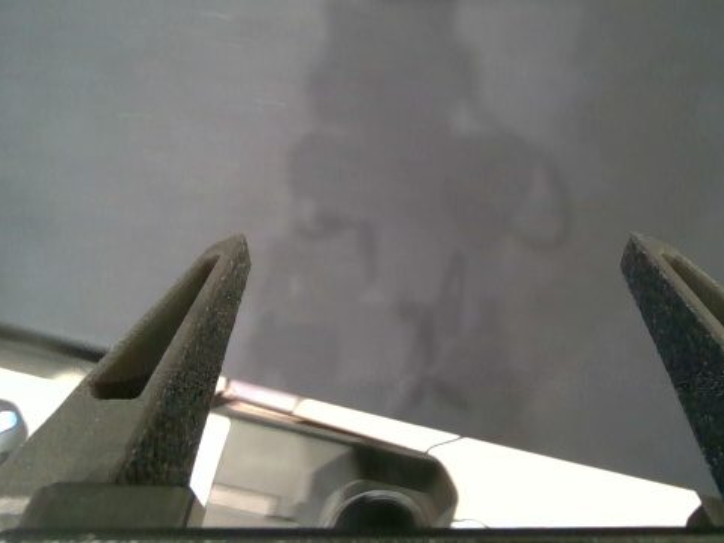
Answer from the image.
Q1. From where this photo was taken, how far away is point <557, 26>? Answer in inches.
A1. 9.0

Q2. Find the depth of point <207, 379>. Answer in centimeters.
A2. 9.9

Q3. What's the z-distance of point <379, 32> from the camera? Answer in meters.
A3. 0.236

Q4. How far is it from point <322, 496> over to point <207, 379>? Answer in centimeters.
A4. 39.4

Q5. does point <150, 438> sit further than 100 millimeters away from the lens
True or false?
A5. false

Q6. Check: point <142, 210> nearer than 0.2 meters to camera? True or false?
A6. false

